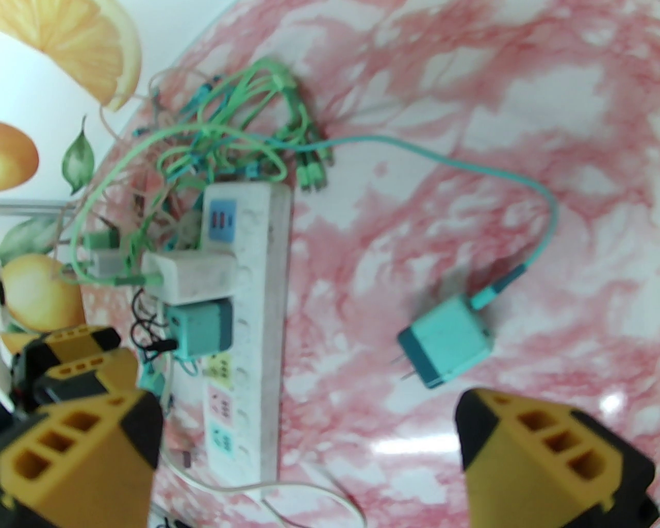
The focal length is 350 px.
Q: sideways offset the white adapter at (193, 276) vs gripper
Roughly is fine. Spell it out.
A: Left eight centimetres.
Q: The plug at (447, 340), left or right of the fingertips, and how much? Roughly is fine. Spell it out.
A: Right seven centimetres.
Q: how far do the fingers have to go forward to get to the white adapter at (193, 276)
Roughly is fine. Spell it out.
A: Fourteen centimetres.
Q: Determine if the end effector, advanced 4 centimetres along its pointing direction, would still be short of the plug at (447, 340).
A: Yes.
